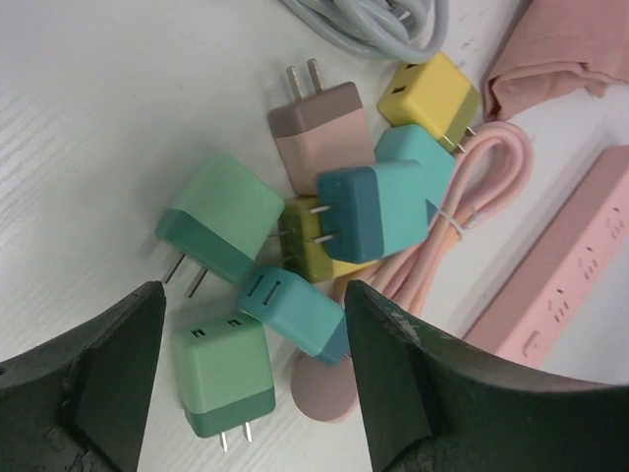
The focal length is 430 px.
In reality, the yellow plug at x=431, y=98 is 50mm wide.
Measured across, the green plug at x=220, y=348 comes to 42mm.
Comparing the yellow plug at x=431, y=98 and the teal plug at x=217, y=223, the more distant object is the yellow plug.
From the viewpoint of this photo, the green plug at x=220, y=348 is 184mm away.
